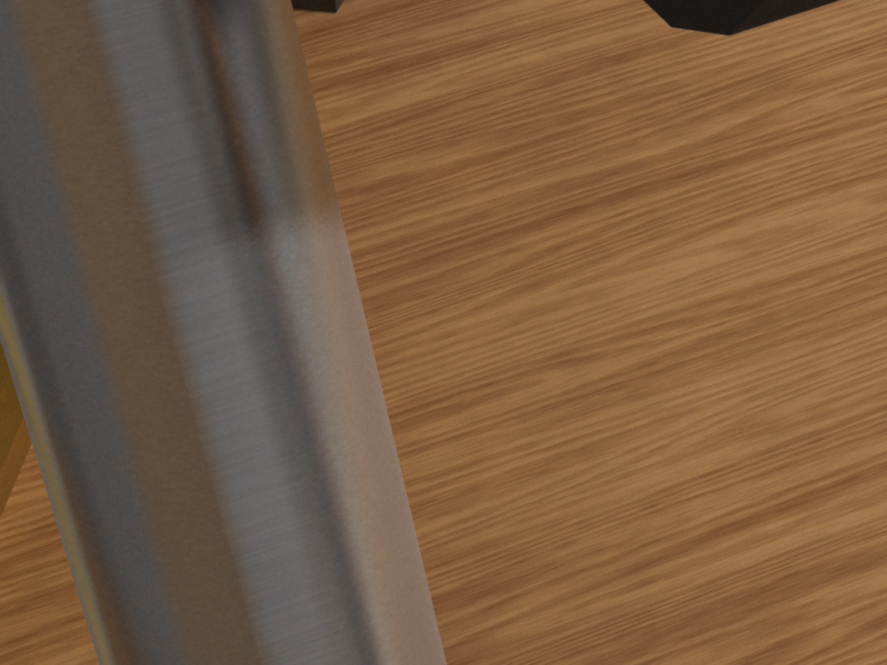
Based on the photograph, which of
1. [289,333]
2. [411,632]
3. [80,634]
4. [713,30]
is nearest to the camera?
[713,30]

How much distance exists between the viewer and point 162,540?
14.49 inches

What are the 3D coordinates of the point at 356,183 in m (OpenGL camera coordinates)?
(-0.036, 0.061, -0.862)

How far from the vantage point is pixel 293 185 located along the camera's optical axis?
0.36 meters

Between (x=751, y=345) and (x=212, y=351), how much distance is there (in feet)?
1.46

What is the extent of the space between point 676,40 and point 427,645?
1.874 ft

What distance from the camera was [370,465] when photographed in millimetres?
381

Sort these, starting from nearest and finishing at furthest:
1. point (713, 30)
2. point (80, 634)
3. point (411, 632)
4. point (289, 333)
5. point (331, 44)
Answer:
point (713, 30) → point (289, 333) → point (411, 632) → point (80, 634) → point (331, 44)

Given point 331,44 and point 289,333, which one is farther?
point 331,44

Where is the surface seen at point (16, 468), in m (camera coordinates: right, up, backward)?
(-0.150, -0.048, -0.740)

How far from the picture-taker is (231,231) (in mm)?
351

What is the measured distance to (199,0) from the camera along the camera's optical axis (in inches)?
13.37

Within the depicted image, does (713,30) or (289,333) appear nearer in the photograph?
(713,30)

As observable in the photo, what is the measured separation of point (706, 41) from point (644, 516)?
29.1cm

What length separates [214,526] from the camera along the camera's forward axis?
1.201 ft

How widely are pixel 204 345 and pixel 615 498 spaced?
38.2cm

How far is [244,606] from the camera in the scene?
0.37m

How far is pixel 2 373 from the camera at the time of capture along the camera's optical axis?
2.502 feet

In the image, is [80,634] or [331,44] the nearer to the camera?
[80,634]

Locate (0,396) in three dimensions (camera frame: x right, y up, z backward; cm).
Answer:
(-15.8, -2.3, -75.3)

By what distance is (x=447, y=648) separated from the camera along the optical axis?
0.67 meters

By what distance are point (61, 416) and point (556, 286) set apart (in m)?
0.46

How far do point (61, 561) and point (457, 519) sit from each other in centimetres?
13.4
